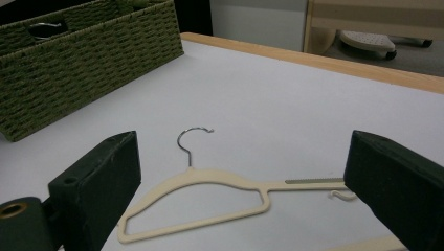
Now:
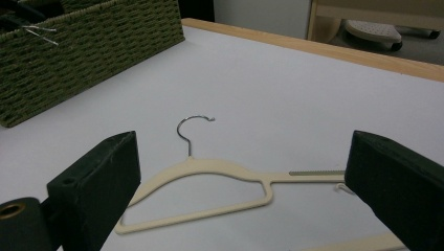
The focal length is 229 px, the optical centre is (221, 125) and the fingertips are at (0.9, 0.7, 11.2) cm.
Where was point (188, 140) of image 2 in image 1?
[188, 151]
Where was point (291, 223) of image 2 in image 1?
[288, 229]
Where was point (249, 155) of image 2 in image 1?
[247, 164]
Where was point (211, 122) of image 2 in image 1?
[210, 134]
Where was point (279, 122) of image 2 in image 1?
[275, 133]
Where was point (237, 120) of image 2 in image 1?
[235, 131]
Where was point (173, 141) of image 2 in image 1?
[174, 152]
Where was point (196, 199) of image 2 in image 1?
[196, 208]
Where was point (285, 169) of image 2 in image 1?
[281, 178]
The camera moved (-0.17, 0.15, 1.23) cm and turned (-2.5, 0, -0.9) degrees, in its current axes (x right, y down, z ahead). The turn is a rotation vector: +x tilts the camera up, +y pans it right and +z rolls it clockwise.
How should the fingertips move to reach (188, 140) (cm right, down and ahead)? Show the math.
Same point in image 1: (188, 151)
Lens distortion: small
With the camera's turn undone = (188, 151) rotated by (2.5, 0, 0.9) degrees = (188, 140)
Disparity in x = 188 - 188 = 0 px, too small to triangulate
Estimated depth: about 28.7 cm
Right of the camera = (x - centre x) * depth / focal length = (188 - 221) * 28.7 / 229 = -4.1 cm
Down from the camera = (y - centre y) * depth / focal length = (140 - 125) * 28.7 / 229 = 1.9 cm
Offset = (right, down, depth) - fingertips = (-4.1, 1.9, 28.7) - (0.9, 0.7, 11.2) = (-5.0, 1.2, 17.5) cm
Would closing now pinch that exact spot? no
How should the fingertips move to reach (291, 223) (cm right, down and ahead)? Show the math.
Same point in image 1: (288, 229)
Lens distortion: small
With the camera's turn undone = (288, 229) rotated by (2.5, 0, 0.9) degrees = (285, 218)
Disparity in x = 285 - 291 = -6 px, too small to triangulate
Estimated depth: about 19.9 cm
Right of the camera = (x - centre x) * depth / focal length = (291 - 221) * 19.9 / 229 = 6.1 cm
Down from the camera = (y - centre y) * depth / focal length = (223 - 125) * 19.9 / 229 = 8.5 cm
Offset = (right, down, depth) - fingertips = (6.1, 8.5, 19.9) - (0.9, 0.7, 11.2) = (5.2, 7.8, 8.7) cm
Would closing now pinch that exact spot? no
